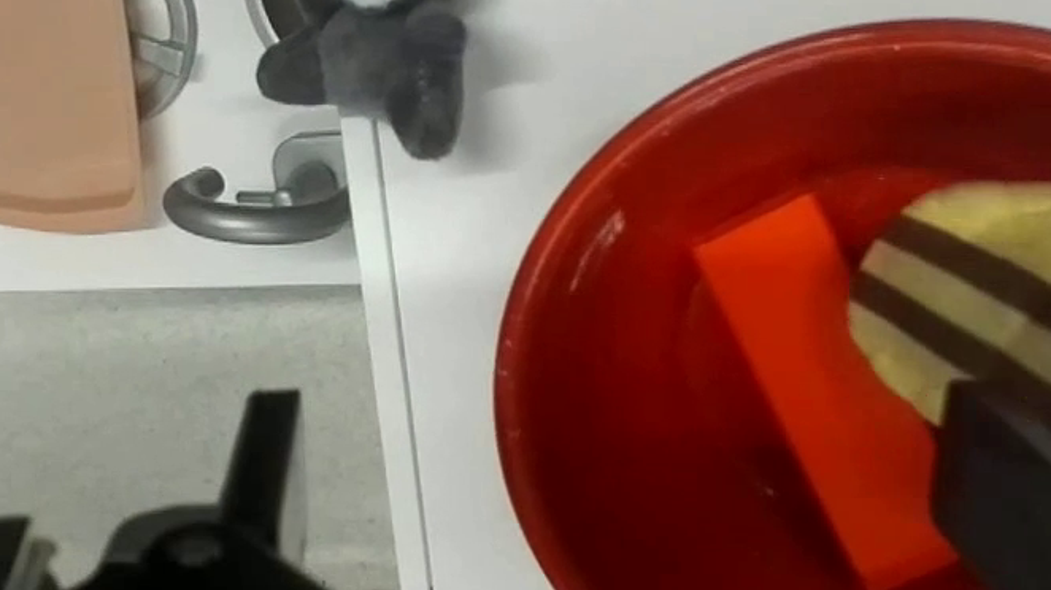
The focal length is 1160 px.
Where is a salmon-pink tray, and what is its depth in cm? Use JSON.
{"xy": [37, 54], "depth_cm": 72.2}
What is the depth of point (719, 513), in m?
0.28
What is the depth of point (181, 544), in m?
0.12
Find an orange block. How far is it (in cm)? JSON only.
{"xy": [831, 397], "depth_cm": 25.8}
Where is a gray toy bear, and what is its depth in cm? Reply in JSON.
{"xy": [378, 54], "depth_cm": 25.7}
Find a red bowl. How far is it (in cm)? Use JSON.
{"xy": [608, 276], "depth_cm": 25.5}
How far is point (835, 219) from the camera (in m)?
0.26
